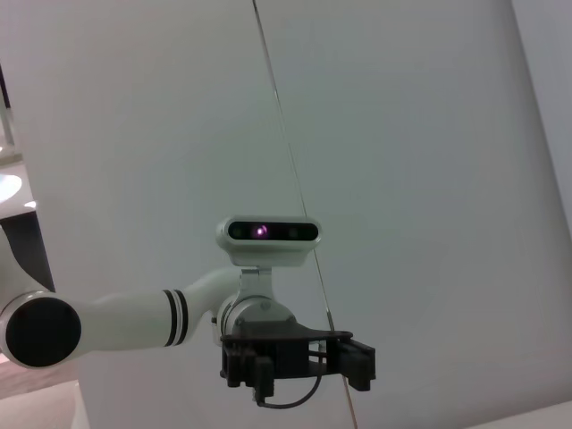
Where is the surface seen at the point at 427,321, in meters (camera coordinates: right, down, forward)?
(0.196, 0.152, 0.786)

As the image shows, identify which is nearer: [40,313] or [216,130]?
[40,313]

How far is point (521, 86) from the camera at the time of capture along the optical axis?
31.05 inches

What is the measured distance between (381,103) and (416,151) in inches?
3.38

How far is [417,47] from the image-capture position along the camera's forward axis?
78.2 cm

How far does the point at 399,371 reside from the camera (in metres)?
0.783

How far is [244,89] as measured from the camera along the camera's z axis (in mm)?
772

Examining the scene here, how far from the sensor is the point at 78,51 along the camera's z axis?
762mm

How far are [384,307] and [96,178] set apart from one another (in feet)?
1.474

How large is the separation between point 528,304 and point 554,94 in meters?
0.298

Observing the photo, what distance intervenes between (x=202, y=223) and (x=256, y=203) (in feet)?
0.268

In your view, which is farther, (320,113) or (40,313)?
(320,113)

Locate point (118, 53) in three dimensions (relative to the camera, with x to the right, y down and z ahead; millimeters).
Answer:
(-243, -228, 765)

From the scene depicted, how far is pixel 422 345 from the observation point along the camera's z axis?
785mm

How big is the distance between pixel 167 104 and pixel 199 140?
6.8cm

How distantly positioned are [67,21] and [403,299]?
615 mm

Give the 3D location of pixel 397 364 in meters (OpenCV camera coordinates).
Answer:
(0.152, 0.214, 0.783)

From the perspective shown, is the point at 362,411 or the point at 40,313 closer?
the point at 40,313

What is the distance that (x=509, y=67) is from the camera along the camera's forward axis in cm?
78.8

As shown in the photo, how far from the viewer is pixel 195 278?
77.2 centimetres

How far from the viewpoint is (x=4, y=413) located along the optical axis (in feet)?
10.036
